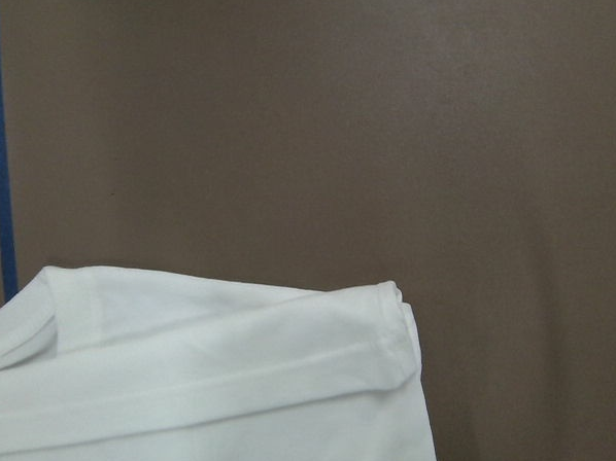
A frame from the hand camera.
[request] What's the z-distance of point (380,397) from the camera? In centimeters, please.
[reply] It's 24.8 centimeters away.
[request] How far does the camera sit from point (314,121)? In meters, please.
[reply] Around 0.268 meters.
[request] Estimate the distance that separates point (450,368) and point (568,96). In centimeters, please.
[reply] roughly 15.4 centimeters
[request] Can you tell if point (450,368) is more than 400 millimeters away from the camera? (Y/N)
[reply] N.
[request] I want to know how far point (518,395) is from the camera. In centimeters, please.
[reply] Point (518,395) sits about 23.9 centimeters away.
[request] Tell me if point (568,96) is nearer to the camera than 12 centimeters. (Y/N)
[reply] N.
